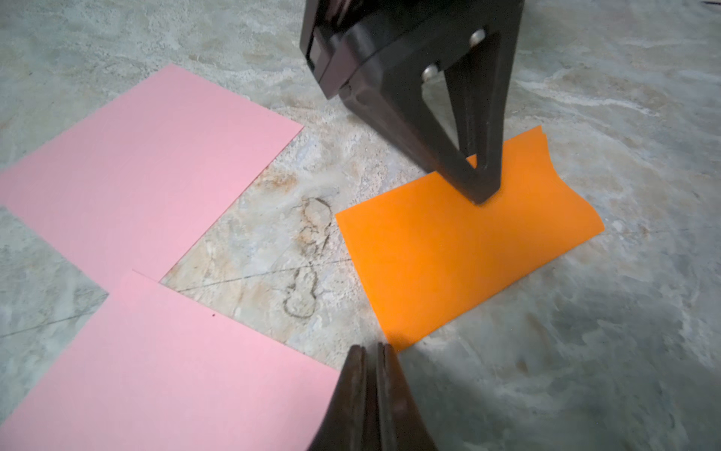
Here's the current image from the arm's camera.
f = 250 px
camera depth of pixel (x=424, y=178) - 12.9 cm
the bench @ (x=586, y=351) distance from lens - 10.1 cm
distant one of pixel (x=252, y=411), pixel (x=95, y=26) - pixel (x=95, y=26)
